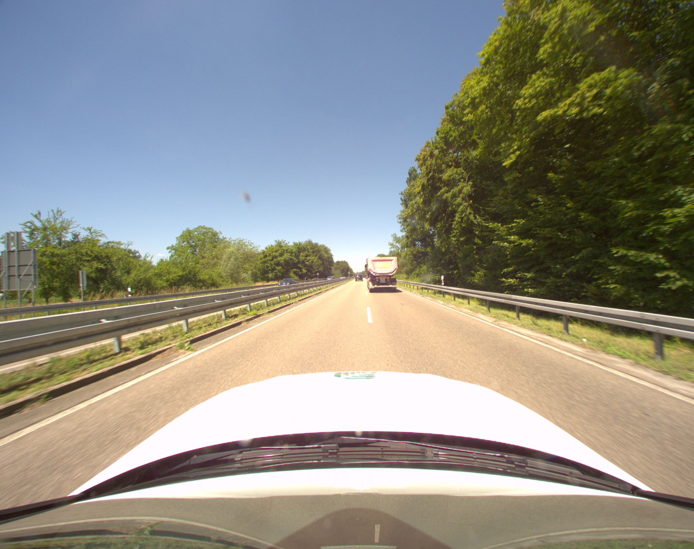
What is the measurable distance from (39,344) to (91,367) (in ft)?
2.44

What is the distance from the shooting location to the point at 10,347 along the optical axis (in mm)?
3412

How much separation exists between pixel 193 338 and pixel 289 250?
56064 mm

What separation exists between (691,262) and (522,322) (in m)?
3.54

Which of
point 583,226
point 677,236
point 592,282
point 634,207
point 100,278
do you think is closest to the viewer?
point 677,236

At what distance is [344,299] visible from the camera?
17.1 meters

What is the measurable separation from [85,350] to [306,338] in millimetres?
5002

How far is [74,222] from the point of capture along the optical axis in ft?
62.7

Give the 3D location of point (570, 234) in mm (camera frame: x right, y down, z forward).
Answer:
(7136, -1238, 8471)

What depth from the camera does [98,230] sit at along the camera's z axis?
2176 centimetres

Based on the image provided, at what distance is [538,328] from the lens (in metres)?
6.90

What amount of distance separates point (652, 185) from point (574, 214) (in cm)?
295

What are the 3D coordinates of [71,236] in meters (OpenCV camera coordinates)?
(-21.27, -2.71, 19.71)

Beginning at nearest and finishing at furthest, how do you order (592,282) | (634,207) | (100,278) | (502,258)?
(634,207)
(592,282)
(502,258)
(100,278)

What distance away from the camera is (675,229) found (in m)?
5.52

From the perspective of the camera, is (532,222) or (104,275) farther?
(104,275)

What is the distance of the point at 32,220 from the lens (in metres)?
18.1

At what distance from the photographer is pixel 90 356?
16.2ft

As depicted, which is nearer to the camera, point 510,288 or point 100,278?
point 510,288

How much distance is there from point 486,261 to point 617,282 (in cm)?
770

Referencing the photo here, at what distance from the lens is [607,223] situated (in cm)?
736

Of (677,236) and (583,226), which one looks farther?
(583,226)

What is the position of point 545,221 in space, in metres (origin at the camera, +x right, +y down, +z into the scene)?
(6.71, -1.76, 8.98)
